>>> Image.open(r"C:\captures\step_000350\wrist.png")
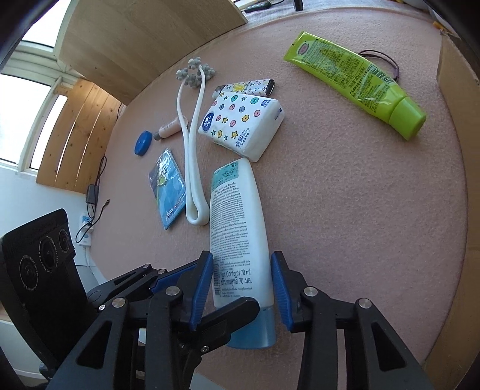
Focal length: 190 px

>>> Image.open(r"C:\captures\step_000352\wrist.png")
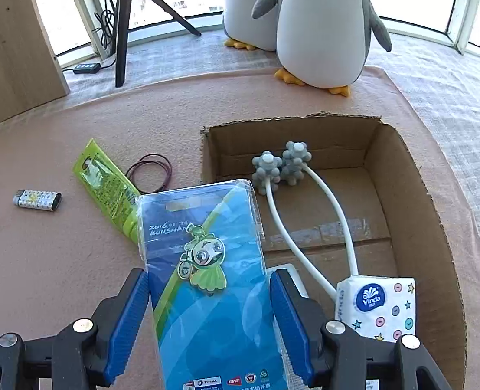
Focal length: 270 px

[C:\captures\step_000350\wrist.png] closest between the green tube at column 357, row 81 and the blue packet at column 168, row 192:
the green tube
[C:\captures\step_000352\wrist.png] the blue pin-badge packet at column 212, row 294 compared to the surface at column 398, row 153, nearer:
the blue pin-badge packet at column 212, row 294
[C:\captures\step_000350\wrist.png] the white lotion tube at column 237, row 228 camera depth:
5 inches
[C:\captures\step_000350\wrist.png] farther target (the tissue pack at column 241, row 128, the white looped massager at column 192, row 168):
the white looped massager
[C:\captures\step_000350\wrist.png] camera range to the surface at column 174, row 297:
3 inches
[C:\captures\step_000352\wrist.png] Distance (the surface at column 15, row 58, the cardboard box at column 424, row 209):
23 inches
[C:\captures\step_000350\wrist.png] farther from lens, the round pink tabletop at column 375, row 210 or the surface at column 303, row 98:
the surface at column 303, row 98
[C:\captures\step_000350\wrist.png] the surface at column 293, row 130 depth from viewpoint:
6 inches
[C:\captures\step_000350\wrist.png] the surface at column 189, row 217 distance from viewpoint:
7 inches
